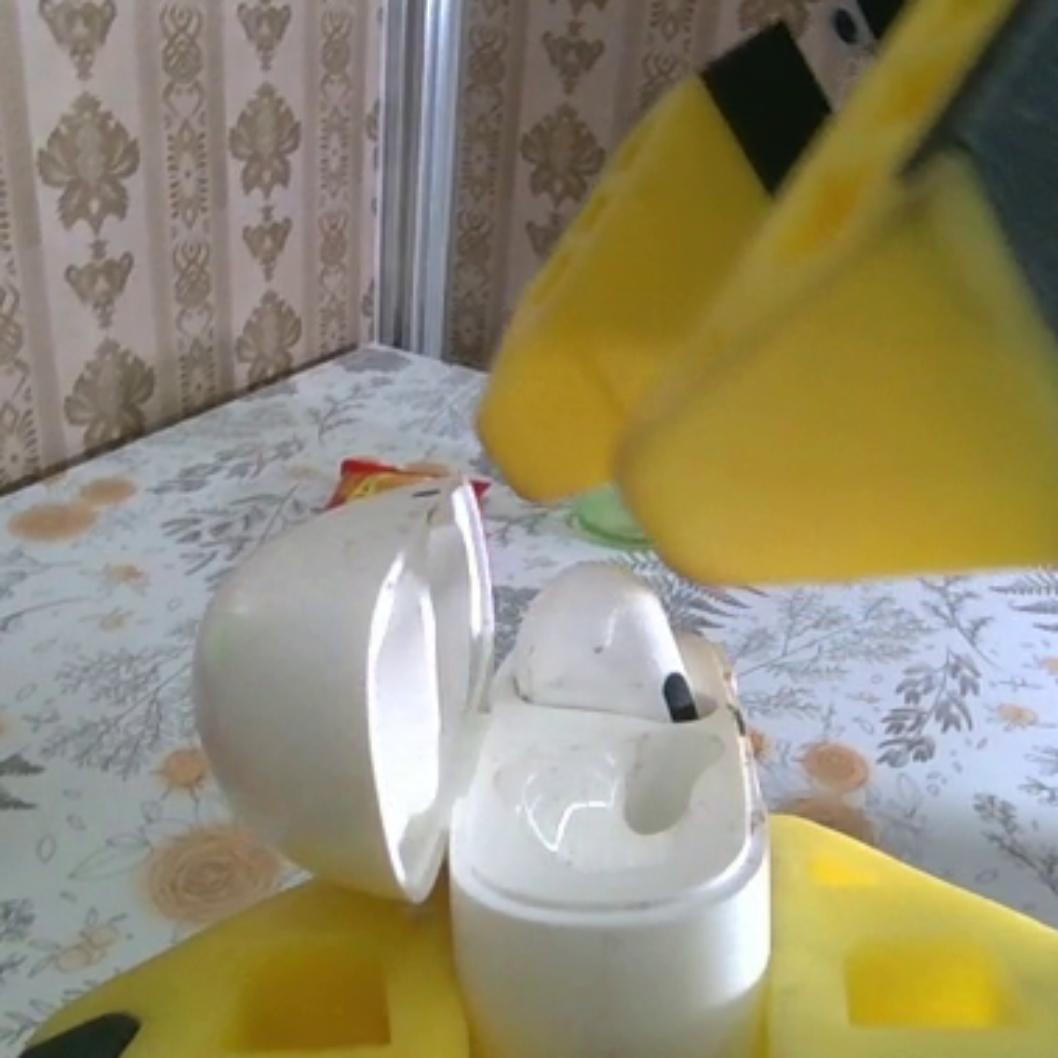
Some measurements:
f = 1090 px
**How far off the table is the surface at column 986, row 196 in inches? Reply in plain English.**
Relative to the table, the height of the surface at column 986, row 196 is 10.8 inches.

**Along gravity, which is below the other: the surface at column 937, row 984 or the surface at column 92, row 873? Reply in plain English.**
The one that's lower is the surface at column 92, row 873.

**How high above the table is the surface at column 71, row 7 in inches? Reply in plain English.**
The surface at column 71, row 7 is 9.3 inches above the table.

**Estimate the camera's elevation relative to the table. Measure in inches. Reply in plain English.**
The lens's height over the table is 11.3 inches.

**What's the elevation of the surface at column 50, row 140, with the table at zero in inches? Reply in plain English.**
The surface at column 50, row 140 is 6.8 inches above the table.

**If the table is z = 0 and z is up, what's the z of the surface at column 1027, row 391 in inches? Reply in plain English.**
Measured up from the table, the surface at column 1027, row 391 is at 10.3 inches.

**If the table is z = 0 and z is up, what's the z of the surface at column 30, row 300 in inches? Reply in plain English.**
Measured up from the table, the surface at column 30, row 300 is at 3.6 inches.

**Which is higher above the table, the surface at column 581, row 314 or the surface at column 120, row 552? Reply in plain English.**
Of the surface at column 581, row 314 and the surface at column 120, row 552, the surface at column 581, row 314 is higher.

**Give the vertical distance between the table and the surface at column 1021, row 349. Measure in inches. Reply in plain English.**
Relative to the table, the height of the surface at column 1021, row 349 is 10.4 inches.

